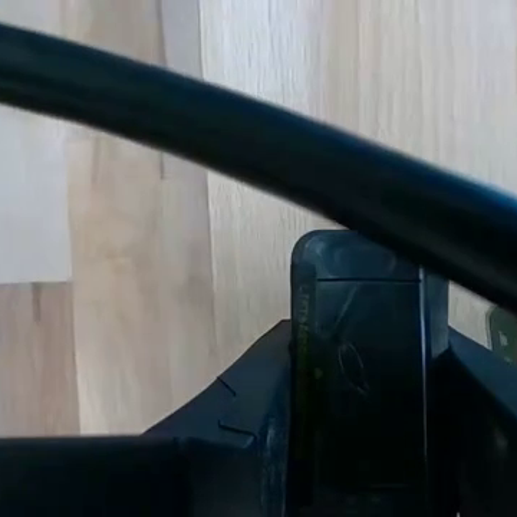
From the lens, the dark-lidded jar at pixel column 358, row 358 is about 84 millimeters away.
The side offset from the fingertips to the dark-lidded jar at pixel column 358, row 358 works out to 4 millimeters left.
